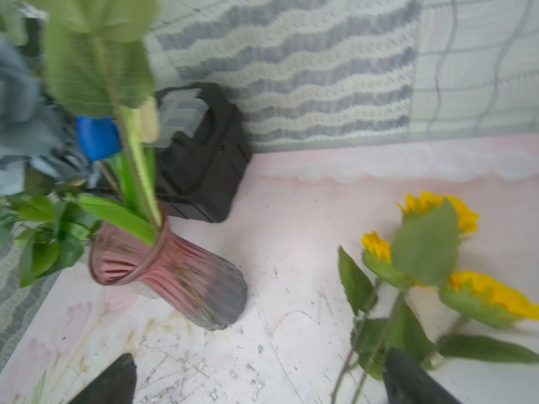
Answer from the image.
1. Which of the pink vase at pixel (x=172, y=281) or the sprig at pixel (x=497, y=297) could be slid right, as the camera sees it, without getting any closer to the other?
the sprig
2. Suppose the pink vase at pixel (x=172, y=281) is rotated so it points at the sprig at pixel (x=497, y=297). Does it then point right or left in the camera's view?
right
